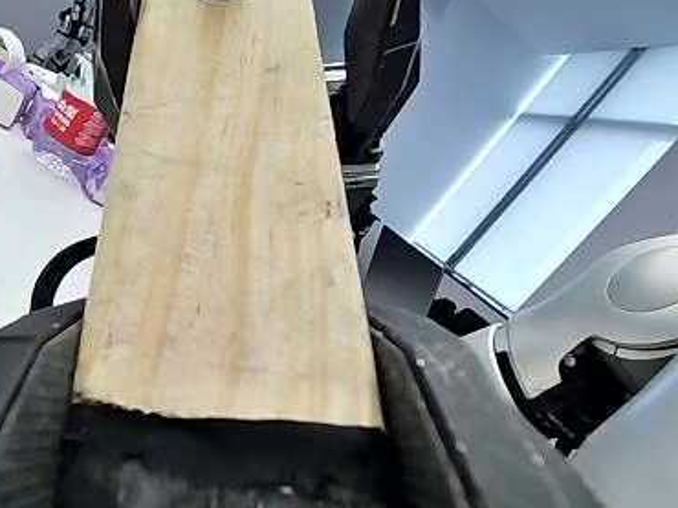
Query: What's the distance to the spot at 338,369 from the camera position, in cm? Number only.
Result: 7.4
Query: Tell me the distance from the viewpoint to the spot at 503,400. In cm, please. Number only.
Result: 6.7
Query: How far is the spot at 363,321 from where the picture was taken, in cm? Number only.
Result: 7.9
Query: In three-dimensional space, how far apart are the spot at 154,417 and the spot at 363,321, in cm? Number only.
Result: 3.1
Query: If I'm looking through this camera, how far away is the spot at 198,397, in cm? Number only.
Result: 6.9
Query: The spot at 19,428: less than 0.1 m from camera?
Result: yep
